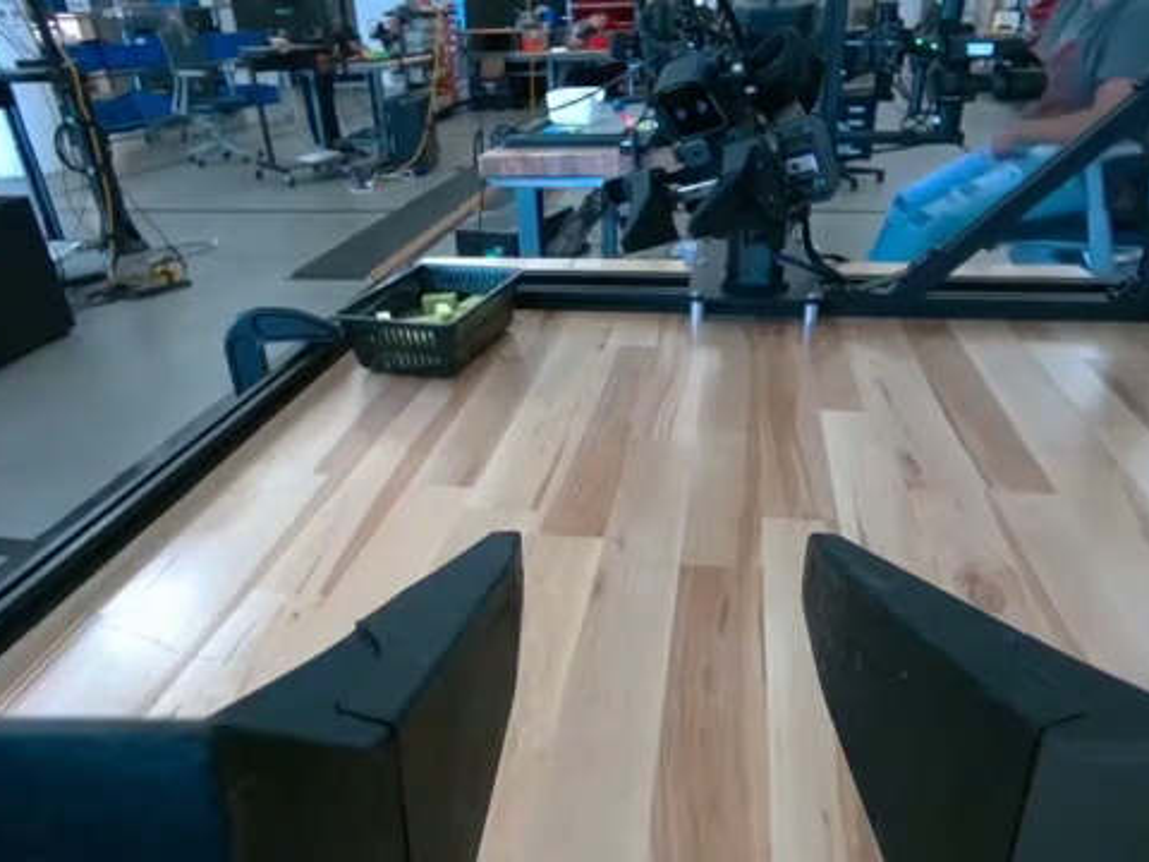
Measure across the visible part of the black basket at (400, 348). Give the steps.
True span ≈ 15.1 cm
Edges: (338, 320), (508, 320)
Span in pixels = 508 − 338 = 170 px
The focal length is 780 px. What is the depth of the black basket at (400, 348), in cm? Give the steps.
Depth = focal length × true span ÷ span in pixels = 780 × 15.1 ÷ 170 = 69.3 cm
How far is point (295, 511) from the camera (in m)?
0.475
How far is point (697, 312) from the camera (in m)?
0.749
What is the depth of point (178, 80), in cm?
429.6
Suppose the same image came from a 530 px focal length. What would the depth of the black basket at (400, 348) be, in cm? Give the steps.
Depth = focal length × true span ÷ span in pixels = 530 × 15.1 ÷ 170 = 47.1 cm
